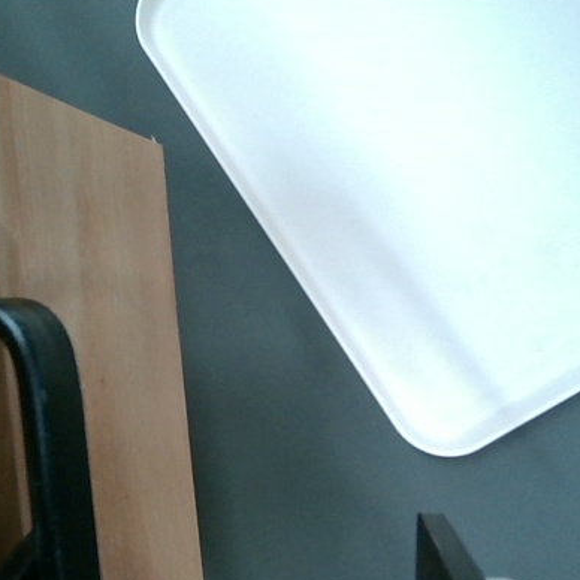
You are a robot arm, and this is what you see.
1. Give the lateral move that would center the gripper on the thin black handle at (54, 459).
A. right by 3.6 cm
B. left by 3.6 cm
B
2. Report the thin black handle at (54, 459)'s offset above or below the gripper's aim line in the gripper frame.
A. up by 3.0 cm
B. down by 3.0 cm
A
